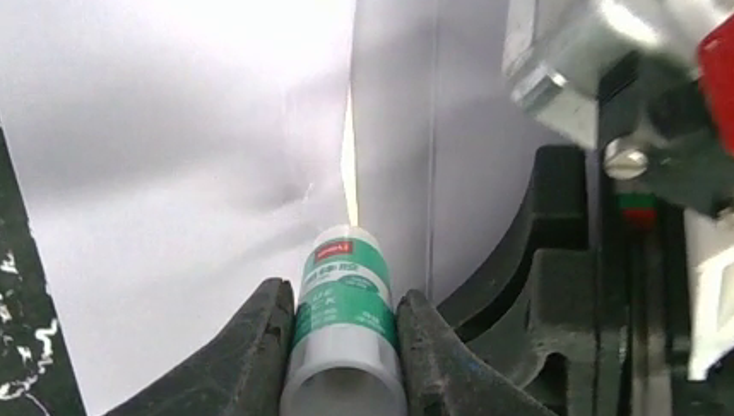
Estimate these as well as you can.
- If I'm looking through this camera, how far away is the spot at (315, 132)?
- 19.8 centimetres
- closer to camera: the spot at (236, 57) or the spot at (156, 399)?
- The spot at (156, 399)
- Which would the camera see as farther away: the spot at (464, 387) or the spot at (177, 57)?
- The spot at (177, 57)
